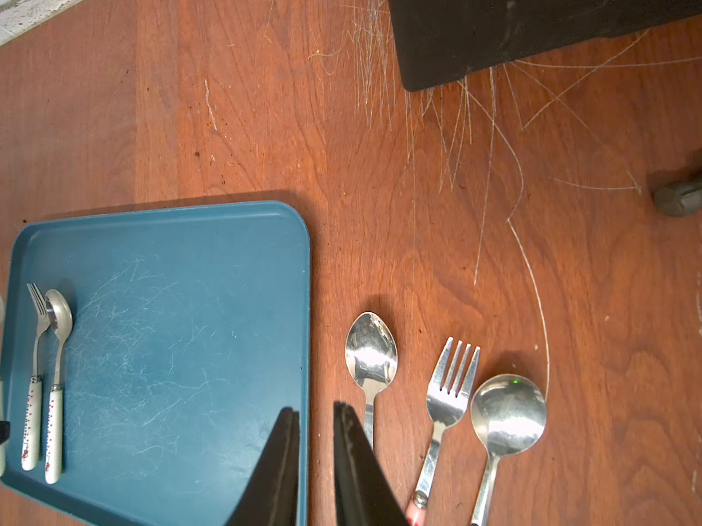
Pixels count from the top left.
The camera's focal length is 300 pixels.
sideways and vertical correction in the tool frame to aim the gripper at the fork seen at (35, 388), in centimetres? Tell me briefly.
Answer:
The gripper should go 30.7 centimetres left and 17.2 centimetres down.
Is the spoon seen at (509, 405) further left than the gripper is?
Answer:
no
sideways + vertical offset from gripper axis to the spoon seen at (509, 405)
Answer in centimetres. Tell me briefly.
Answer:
The gripper should go 10.3 centimetres right and 5.5 centimetres down.
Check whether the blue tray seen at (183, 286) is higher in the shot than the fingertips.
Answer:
Yes.
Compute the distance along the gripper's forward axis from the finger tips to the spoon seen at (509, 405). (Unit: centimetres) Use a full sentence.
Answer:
The gripper's remaining advance to be level with the spoon seen at (509, 405) is 5.2 centimetres.
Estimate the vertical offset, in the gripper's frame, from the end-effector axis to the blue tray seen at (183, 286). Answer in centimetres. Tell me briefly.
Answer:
Move the gripper 5.4 centimetres down.
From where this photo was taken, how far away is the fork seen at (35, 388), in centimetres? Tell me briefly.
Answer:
The depth of the fork seen at (35, 388) is 31.8 centimetres.
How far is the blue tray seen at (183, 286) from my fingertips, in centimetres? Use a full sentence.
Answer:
Right now, the blue tray seen at (183, 286) is 21.4 centimetres from the gripper tips.
